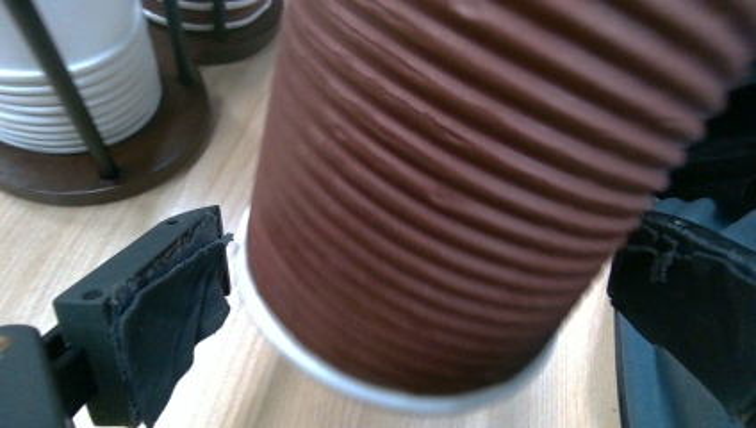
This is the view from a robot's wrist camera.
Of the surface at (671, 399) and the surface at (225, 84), the surface at (671, 399) is higher.
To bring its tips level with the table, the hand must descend 3 inches.
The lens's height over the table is 7 inches.
